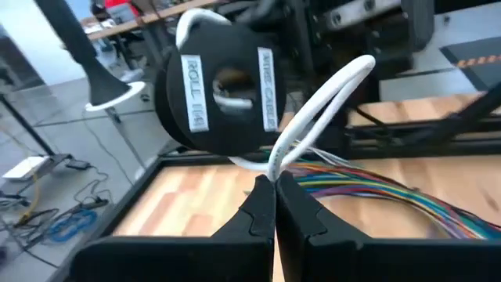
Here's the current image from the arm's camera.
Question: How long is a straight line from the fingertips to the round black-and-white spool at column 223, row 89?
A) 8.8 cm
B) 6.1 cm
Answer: B) 6.1 cm

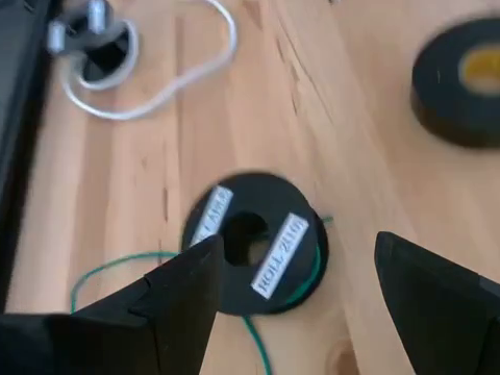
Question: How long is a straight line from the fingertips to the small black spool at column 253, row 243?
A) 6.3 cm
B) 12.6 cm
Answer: A) 6.3 cm

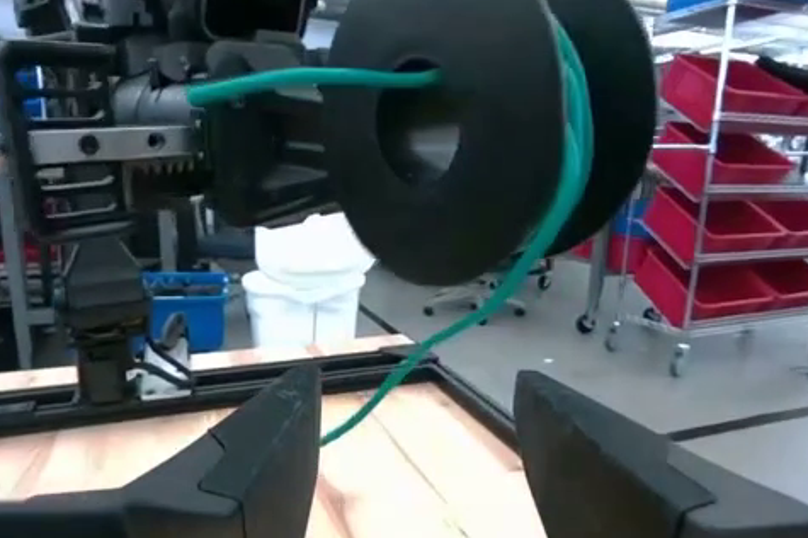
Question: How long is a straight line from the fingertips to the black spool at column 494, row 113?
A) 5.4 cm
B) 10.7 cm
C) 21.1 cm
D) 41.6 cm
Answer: A) 5.4 cm

